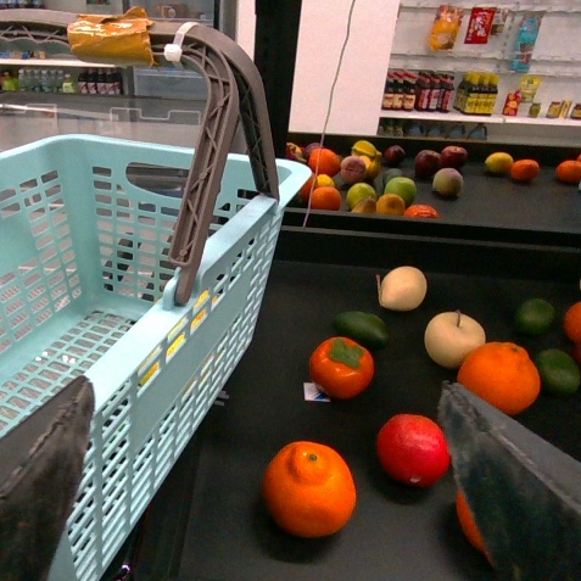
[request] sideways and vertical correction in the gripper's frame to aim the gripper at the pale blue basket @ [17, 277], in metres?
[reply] left: 0.208 metres, down: 0.154 metres
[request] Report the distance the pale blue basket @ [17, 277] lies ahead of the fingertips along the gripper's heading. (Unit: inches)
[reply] 13.4 inches
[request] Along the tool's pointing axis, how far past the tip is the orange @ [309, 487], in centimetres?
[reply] 23.2 centimetres
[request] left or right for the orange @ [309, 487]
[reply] right
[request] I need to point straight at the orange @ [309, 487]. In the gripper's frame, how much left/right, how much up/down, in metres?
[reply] right: 0.076 metres, down: 0.325 metres
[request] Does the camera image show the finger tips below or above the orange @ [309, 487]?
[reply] above
